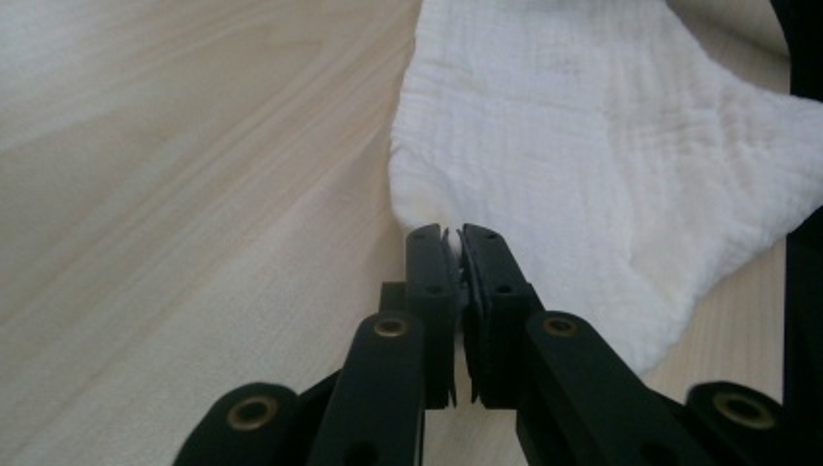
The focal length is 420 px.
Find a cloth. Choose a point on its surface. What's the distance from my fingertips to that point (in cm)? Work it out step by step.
Where the fingertips would meet: at (447, 261), depth ≈ 11.4 cm
Cloth: at (585, 140), depth ≈ 19.9 cm
Ahead = object depth − fingertip depth = 19.9 − 11.4 = 8.5 cm
Right of the fingertips ≈ 7.3 cm
Down from the fingertips ≈ -5.1 cm
Total distance = √(ahead² + right² + down²) = √(8.5² + 7.3² + (-5.1)²) = 12.3 cm
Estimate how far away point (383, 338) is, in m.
0.068
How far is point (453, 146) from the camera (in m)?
0.174
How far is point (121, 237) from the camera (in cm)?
12.0
